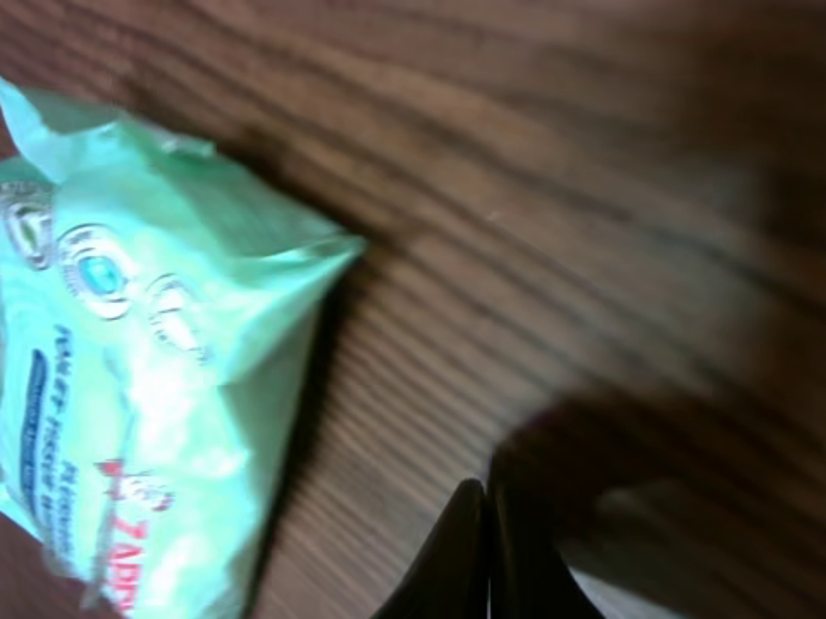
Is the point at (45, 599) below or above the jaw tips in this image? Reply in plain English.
The point at (45, 599) appears below the jaw tips in the image.

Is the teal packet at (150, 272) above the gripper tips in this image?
Yes.

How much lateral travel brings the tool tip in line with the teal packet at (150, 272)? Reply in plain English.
Taken left-right from the claw, the teal packet at (150, 272) is located 2.0 in left.

